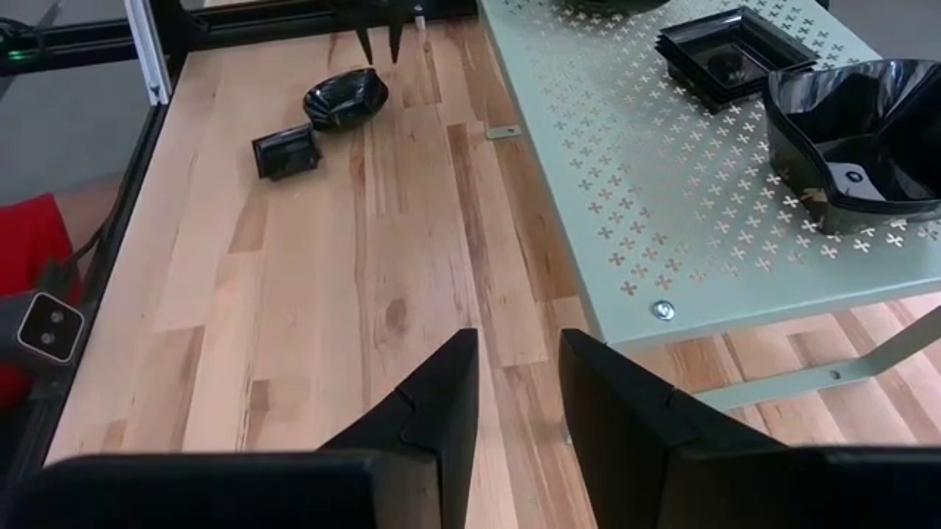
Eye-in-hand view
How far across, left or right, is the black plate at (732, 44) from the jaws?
right: 5.6 inches
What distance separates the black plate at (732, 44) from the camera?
11.2 inches
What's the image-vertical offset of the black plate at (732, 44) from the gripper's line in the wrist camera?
up: 3.2 inches
